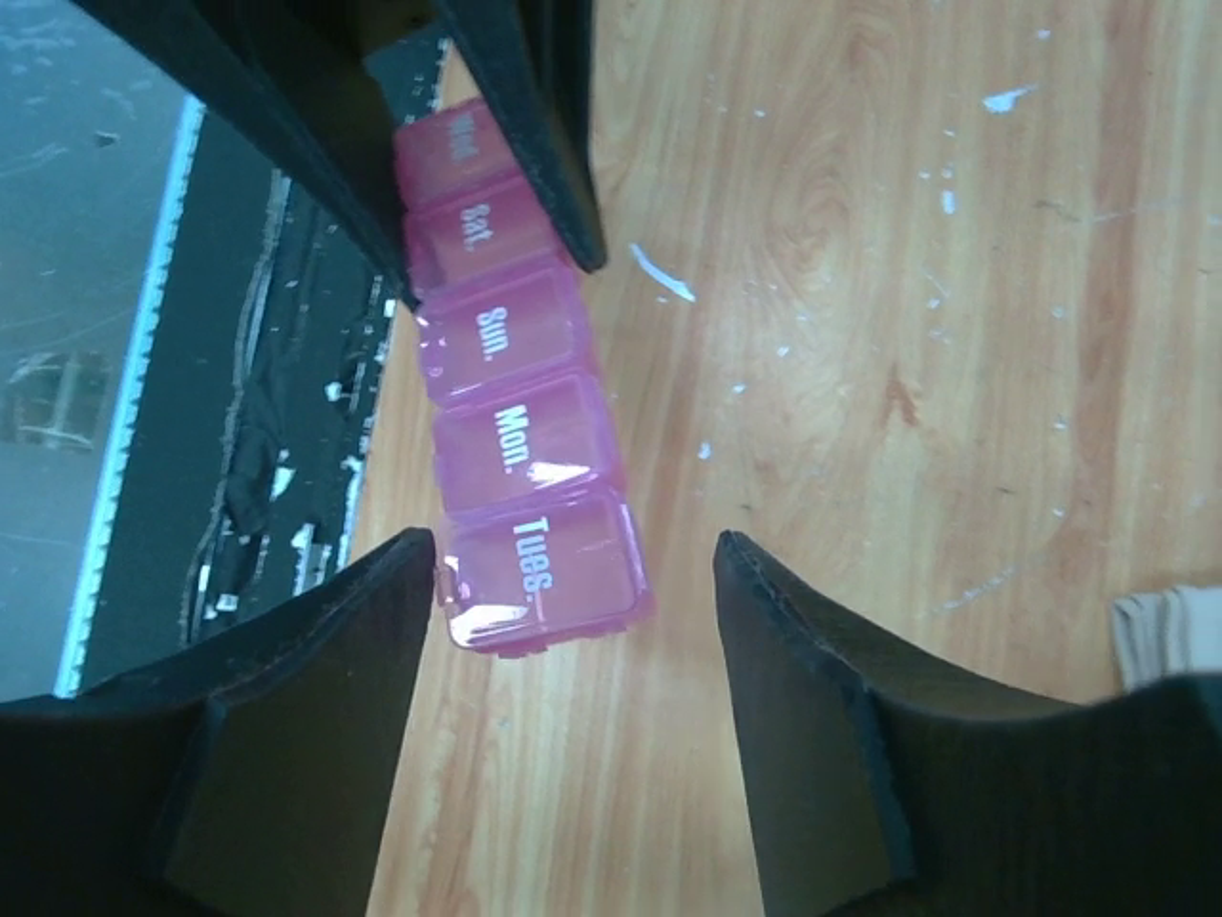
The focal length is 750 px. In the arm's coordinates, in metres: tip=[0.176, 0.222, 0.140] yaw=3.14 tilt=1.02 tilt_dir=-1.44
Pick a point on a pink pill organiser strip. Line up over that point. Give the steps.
Pink pill organiser strip: at (541, 572)
Going straight down, the gripper lands at: (575, 551)
Gap right in the image ≈ -0.007 m
Gap up in the image ≈ -0.004 m
Image right, in the arm's axes = (cos(yaw), sin(yaw)) = (cos(3.14), sin(3.14)) = (-1.000, 0.002)
Image up, in the arm's axes = (-sin(yaw), cos(yaw)) = (-0.002, -1.000)
Move = gap right · image right + gap up · image up = -0.007 · (-1.000, 0.002) + (-0.004) · (-0.002, -1.000) = (0.007, 0.004) m
Target = tip + move = (0.176, 0.222) + (0.007, 0.004) = (0.183, 0.226) m
Length of the move = √(0.007² + 0.004²) = 0.008 m
Lined up before the move (within 0.02 m)? 0.008 < 0.02, so yes
